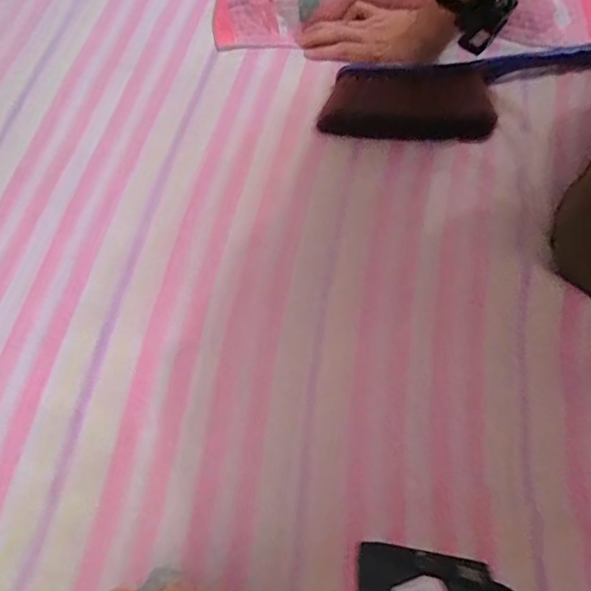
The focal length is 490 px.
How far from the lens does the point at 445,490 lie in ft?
1.303

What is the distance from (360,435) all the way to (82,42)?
55.5 cm

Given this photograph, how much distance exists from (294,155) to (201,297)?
0.630ft

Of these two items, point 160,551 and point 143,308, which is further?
point 143,308

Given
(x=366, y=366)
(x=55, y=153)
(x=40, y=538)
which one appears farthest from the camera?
(x=55, y=153)

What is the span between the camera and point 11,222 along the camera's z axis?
50.7 cm

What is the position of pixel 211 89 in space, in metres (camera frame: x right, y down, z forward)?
(-0.098, -0.239, 0.573)

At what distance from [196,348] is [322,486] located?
16.5 cm

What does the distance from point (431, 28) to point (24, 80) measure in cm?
48.9

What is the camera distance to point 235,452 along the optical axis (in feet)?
1.353

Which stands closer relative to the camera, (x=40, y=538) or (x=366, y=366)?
(x=40, y=538)

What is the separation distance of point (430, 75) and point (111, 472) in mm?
519

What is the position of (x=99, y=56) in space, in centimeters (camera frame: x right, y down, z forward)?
(-23.6, -28.7, 59.1)

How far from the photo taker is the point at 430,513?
0.388 m

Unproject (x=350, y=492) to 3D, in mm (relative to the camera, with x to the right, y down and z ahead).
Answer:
(45, 163, 403)

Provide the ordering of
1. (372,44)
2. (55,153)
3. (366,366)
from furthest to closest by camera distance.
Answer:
(372,44), (55,153), (366,366)

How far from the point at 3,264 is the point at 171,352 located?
19.9 centimetres

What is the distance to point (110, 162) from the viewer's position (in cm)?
54.0

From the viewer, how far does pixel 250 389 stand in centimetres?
43.5

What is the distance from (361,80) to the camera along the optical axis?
1.829ft

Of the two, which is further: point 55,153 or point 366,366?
point 55,153

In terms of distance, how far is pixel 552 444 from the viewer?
1.379ft

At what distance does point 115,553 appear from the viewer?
35.7cm
